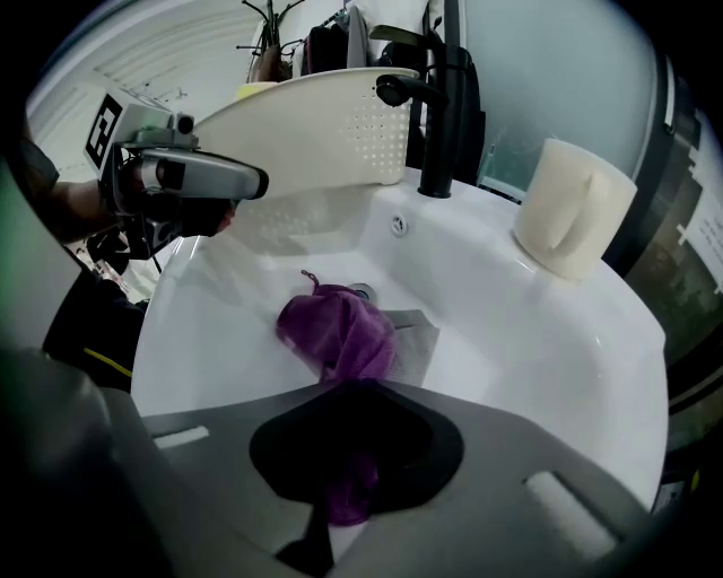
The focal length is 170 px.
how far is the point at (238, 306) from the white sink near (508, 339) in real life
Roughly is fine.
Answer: Approximately 36 cm.
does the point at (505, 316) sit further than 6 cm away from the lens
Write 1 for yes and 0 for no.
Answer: 1
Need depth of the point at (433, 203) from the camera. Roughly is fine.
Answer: Approximately 18 cm.
